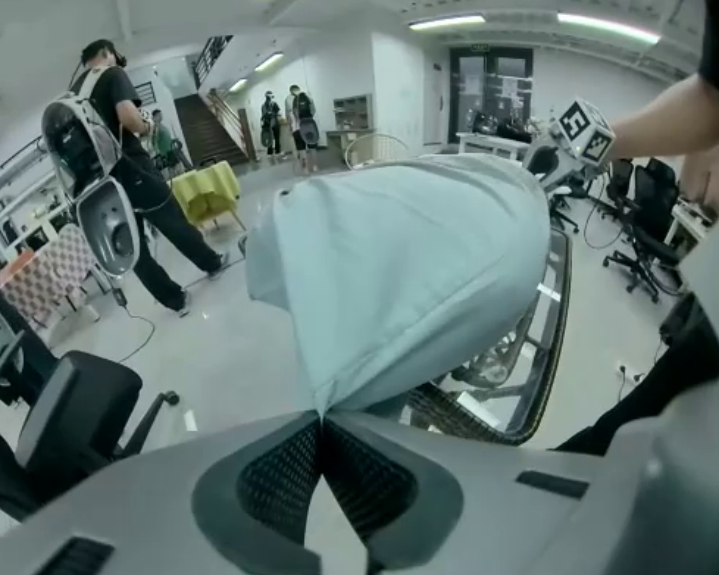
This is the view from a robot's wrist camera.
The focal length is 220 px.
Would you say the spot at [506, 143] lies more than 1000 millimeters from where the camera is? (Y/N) Y.
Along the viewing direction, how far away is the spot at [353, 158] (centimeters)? The spot at [353, 158] has a depth from the camera of 379.2 centimeters.
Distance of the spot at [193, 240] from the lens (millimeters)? The range from the camera to the spot at [193, 240] is 1218 millimeters.
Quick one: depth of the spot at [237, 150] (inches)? The distance between the lens and the spot at [237, 150] is 188.3 inches.
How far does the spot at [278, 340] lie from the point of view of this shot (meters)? The camera is separated from the spot at [278, 340] by 1.081 meters.
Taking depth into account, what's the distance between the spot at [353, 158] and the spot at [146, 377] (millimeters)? From the spot at [353, 158] to the spot at [146, 377] it is 4274 millimeters.
